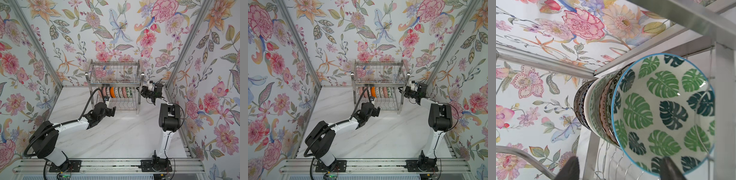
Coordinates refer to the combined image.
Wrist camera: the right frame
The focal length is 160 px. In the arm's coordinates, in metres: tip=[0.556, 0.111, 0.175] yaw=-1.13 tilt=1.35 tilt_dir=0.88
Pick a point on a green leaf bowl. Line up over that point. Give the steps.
Green leaf bowl: at (663, 110)
Going straight down, the gripper lands at: (730, 177)
Gap right in the image ≈ -0.058 m
Gap up in the image ≈ 0.077 m
Image right, in the arm's axes = (cos(yaw), sin(yaw)) = (cos(-1.13), sin(-1.13)) = (0.427, -0.904)
Image up, in the arm's axes = (-sin(yaw), cos(yaw)) = (0.904, 0.427)
Move = gap right × image right + gap up × image up = -0.058 × (0.427, -0.904) + 0.077 × (0.904, 0.427) = (0.045, 0.085) m
Goal = tip + move = (0.556, 0.111) + (0.045, 0.085) = (0.601, 0.196) m
Length of the move = √(0.045² + 0.085²) = 0.096 m
Lined up before the move (within 0.02 m)? 0.096 ≥ 0.02, so no
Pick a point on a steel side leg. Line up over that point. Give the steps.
Steel side leg: at (723, 110)
Going straight down, the gripper lands at: (730, 177)
Gap right in the image ≈ 0.017 m (as if seen from straight overhead; perspective puts the point's pixel left of the landing spot)
Gap up in the image ≈ 0.047 m
Image right, in the arm's axes = (cos(yaw), sin(yaw)) = (cos(-1.13), sin(-1.13)) = (0.427, -0.904)
Image up, in the arm's axes = (-sin(yaw), cos(yaw)) = (0.904, 0.427)
Move = gap right × image right + gap up × image up = 0.017 × (0.427, -0.904) + 0.047 × (0.904, 0.427) = (0.050, 0.005) m
Goal = tip + move = (0.556, 0.111) + (0.050, 0.005) = (0.606, 0.116) m
Length of the move = √(0.050² + 0.005²) = 0.050 m
Lined up before the move (within 0.02 m)? 0.050 ≥ 0.02, so no
